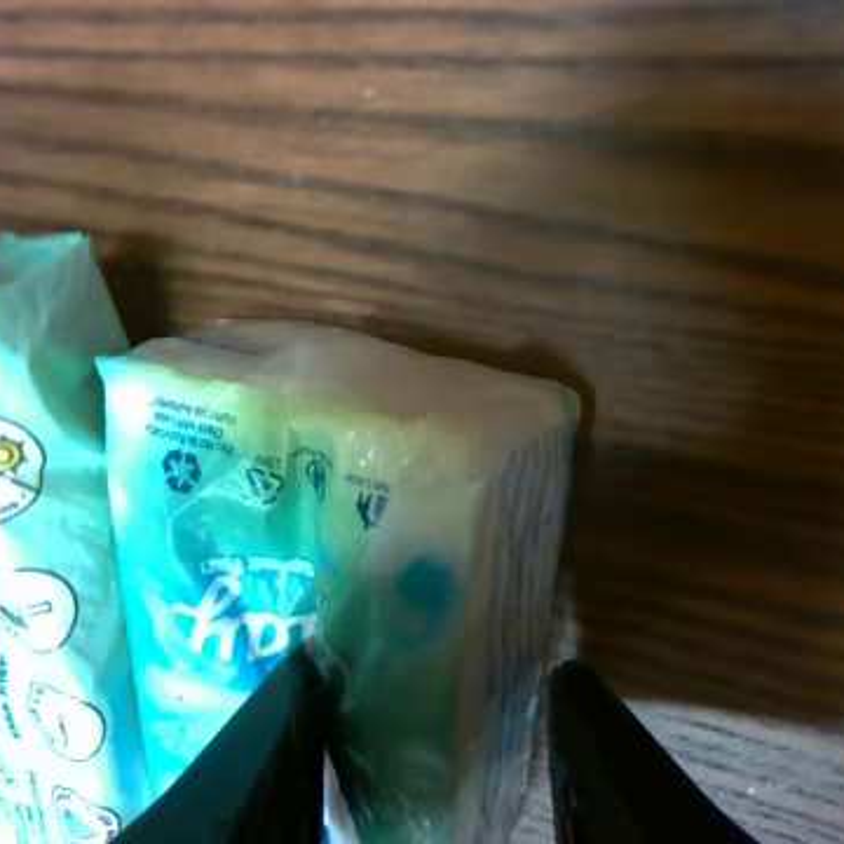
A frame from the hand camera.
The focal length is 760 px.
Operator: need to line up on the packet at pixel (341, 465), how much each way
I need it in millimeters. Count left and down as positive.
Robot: [11, -35]
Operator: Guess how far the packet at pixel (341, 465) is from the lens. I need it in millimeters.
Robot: 76
